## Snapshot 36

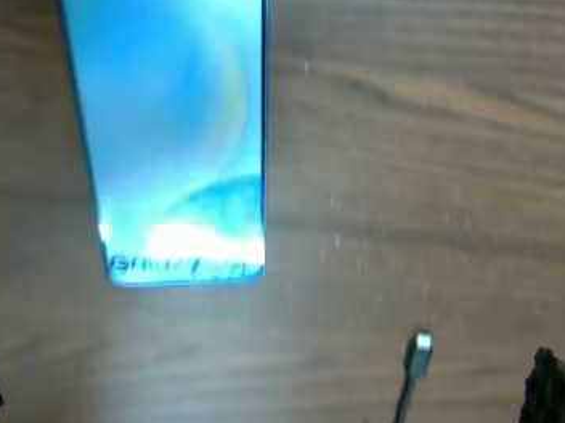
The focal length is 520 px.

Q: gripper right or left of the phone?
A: right
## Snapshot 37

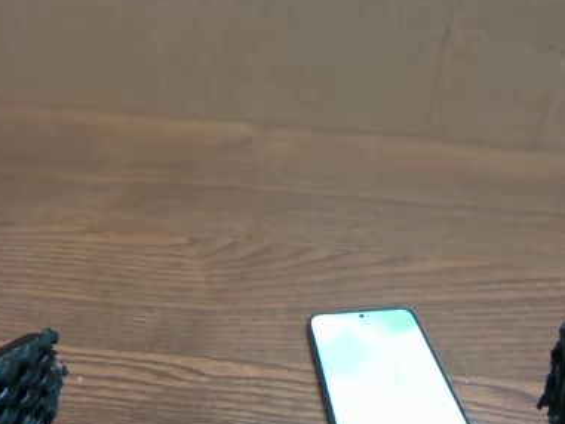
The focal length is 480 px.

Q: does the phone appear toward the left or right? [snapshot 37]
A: right
